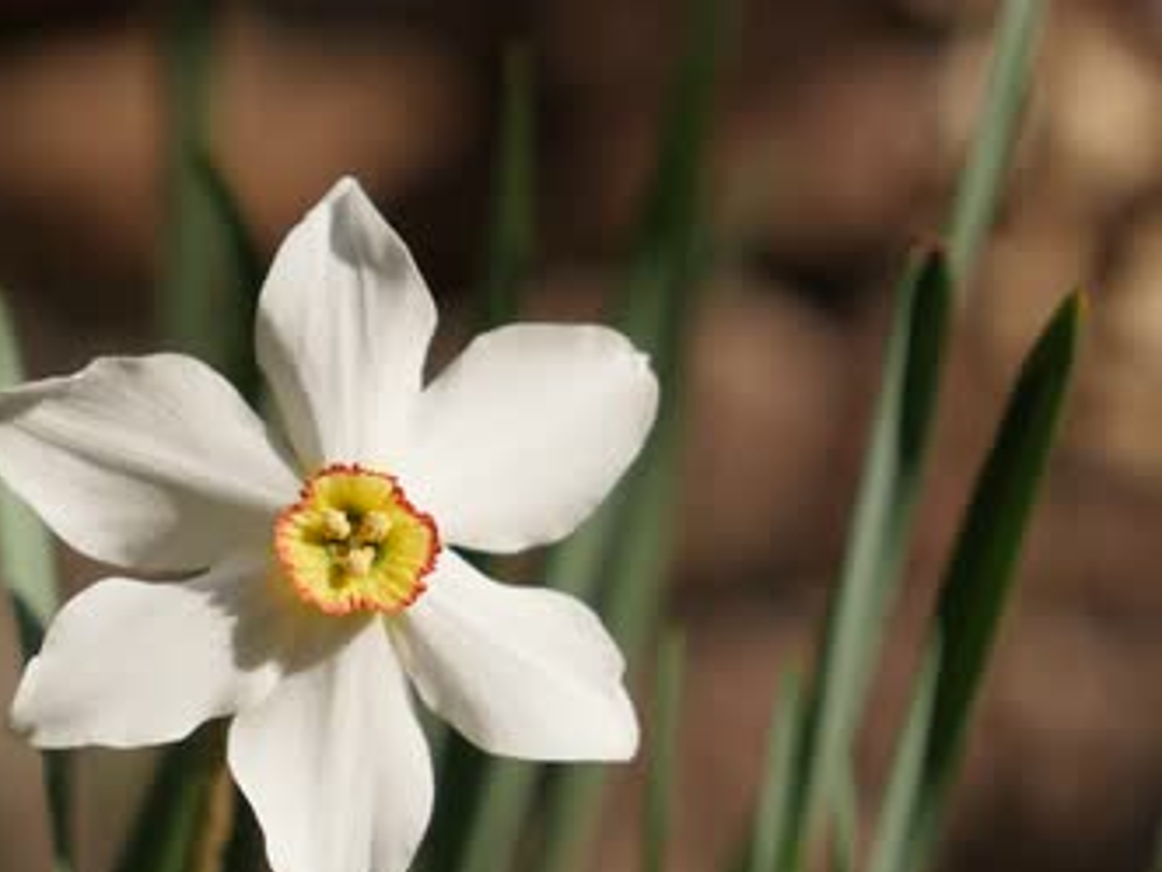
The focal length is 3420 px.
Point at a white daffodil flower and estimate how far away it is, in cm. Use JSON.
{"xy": [334, 551], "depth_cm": 29.4}
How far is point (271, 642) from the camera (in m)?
0.29
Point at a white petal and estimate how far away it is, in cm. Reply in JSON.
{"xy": [337, 782], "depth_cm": 28.6}
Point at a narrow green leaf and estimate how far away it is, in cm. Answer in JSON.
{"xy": [873, 537], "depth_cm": 33.7}
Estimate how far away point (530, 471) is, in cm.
29.2
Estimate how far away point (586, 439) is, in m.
0.29
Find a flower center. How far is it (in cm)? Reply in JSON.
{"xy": [355, 544], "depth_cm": 29.3}
